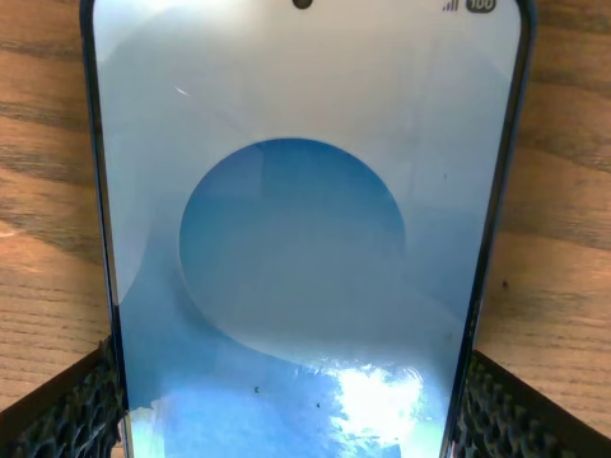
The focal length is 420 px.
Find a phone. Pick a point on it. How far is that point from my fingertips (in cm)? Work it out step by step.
Where the fingertips would meet: at (285, 375), depth: about 9.5 cm
Phone: at (304, 118), depth: about 7.1 cm
Forward = object depth - fingertip depth = 7.1 - 9.5 = -2.4 cm
Right of the fingertips: about 0.4 cm
Down from the fingertips: about -5.3 cm
Total distance = sqrt(forward^2 + right^2 + down^2) = sqrt((-2.4)^2 + 0.4^2 + (-5.3)^2) = 5.8 cm
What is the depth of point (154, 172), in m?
0.075
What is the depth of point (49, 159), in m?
0.085
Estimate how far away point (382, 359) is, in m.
0.084
